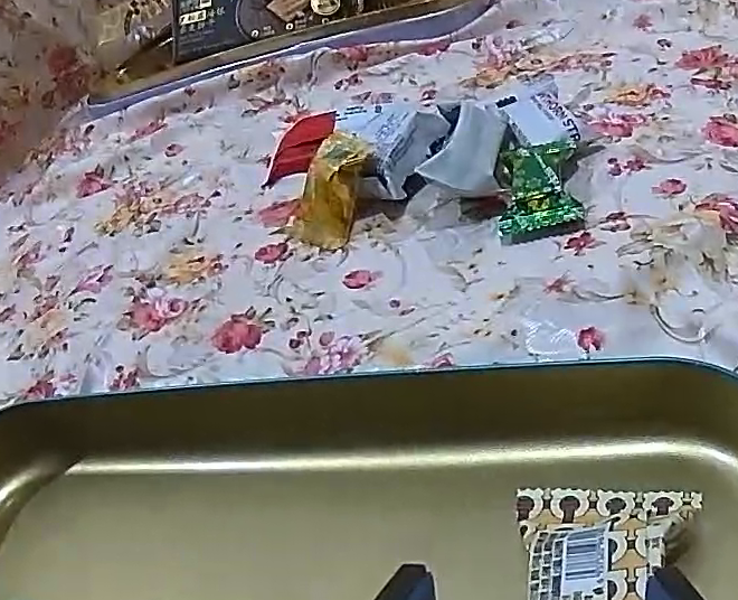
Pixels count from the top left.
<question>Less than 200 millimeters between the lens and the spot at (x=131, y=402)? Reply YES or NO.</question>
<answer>NO</answer>
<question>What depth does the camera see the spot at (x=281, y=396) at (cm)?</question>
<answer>Looks like 28.1 centimeters.</answer>
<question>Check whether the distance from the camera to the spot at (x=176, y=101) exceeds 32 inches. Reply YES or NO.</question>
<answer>NO</answer>
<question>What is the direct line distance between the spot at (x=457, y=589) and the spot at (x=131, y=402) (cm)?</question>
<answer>Estimated: 14.3 centimeters.</answer>
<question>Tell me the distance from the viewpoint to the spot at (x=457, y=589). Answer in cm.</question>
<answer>22.8 centimeters, roughly.</answer>
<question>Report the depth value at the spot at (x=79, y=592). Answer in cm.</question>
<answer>I'd estimate 27.0 centimeters.</answer>
